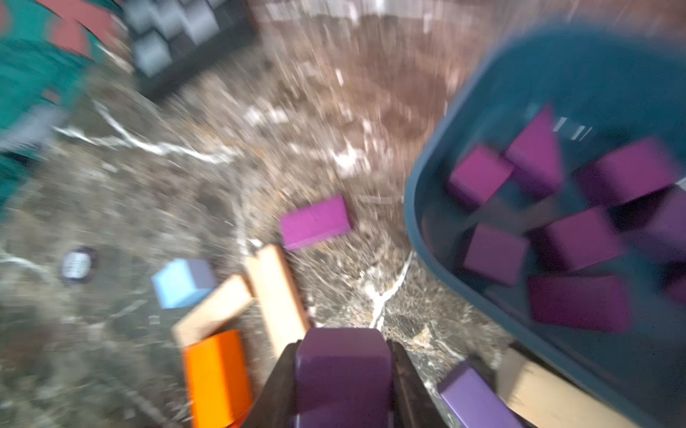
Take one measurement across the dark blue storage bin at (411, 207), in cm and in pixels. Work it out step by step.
Physical size: about 17.5 cm
Edge pixels: (545, 25), (545, 360)
Apparent size = 360 - 25 = 335 px
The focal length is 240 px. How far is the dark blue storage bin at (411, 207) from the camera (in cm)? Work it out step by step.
Distance = focal length * physical size / apparent size = 240 * 17.5 / 335 = 12.5 cm
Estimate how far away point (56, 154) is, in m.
0.314
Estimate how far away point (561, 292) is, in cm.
15.7
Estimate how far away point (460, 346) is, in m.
0.177
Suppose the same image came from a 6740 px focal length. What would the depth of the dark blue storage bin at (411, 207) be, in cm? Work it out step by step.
Distance = focal length * physical size / apparent size = 6740 * 17.5 / 335 = 352.1 cm
